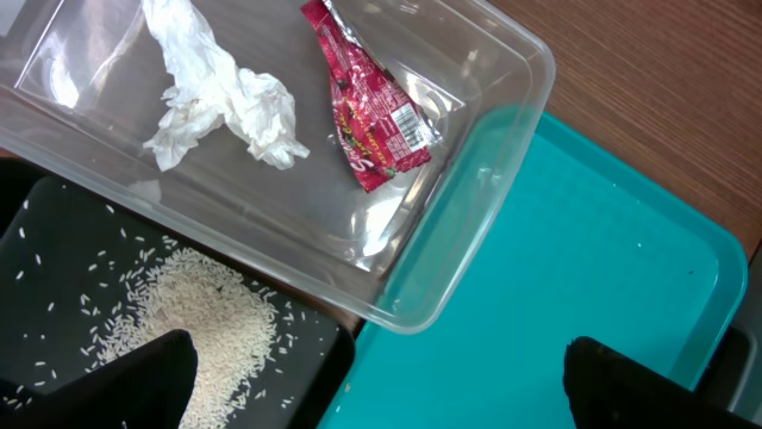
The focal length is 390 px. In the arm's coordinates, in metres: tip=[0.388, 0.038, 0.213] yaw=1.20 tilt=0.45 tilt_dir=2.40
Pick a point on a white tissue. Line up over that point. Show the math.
White tissue: at (220, 93)
Going straight down, the gripper lands at: (333, 247)
Gap right in the image ≈ -0.074 m
Gap up in the image ≈ 0.104 m
Image right, in the arm's axes = (cos(yaw), sin(yaw)) = (cos(1.20), sin(1.20)) = (0.362, 0.932)
Image up, in the arm's axes = (-sin(yaw), cos(yaw)) = (-0.932, 0.362)
Move = gap right × image right + gap up × image up = -0.074 × (0.362, 0.932) + 0.104 × (-0.932, 0.362) = (-0.124, -0.031) m
New position = tip + move = (0.388, 0.038) + (-0.124, -0.031) = (0.264, 0.007) m
Length of the move = √((-0.124)² + (-0.031)²) = 0.128 m
Lined up before the move (within 0.02 m)? 0.128 ≥ 0.02, so no
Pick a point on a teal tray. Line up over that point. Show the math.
Teal tray: at (604, 263)
Going straight down, the gripper lands at: (333, 247)
Gap right in the image ≈ 0.245 m
Gap up in the image ≈ -0.017 m
Image right, in the arm's axes = (cos(yaw), sin(yaw)) = (cos(1.20), sin(1.20)) = (0.362, 0.932)
Image up, in the arm's axes = (-sin(yaw), cos(yaw)) = (-0.932, 0.362)
Move = gap right × image right + gap up × image up = 0.245 × (0.362, 0.932) + (-0.017) × (-0.932, 0.362) = (0.105, 0.222) m
New position = tip + move = (0.388, 0.038) + (0.105, 0.222) = (0.493, 0.260) m
Length of the move = √(0.105² + 0.222²) = 0.246 m
Lined up before the move (within 0.02 m)? 0.246 ≥ 0.02, so no
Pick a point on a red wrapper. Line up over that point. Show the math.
Red wrapper: at (385, 135)
Going straight down, the gripper lands at: (333, 247)
Gap right in the image ≈ 0.035 m
Gap up in the image ≈ 0.086 m
Image right, in the arm's axes = (cos(yaw), sin(yaw)) = (cos(1.20), sin(1.20)) = (0.362, 0.932)
Image up, in the arm's axes = (-sin(yaw), cos(yaw)) = (-0.932, 0.362)
Move = gap right × image right + gap up × image up = 0.035 × (0.362, 0.932) + 0.086 × (-0.932, 0.362) = (-0.067, 0.064) m
New position = tip + move = (0.388, 0.038) + (-0.067, 0.064) = (0.321, 0.102) m
Length of the move = √((-0.067)² + 0.064²) = 0.093 m
Lined up before the move (within 0.02 m)? 0.093 ≥ 0.02, so no
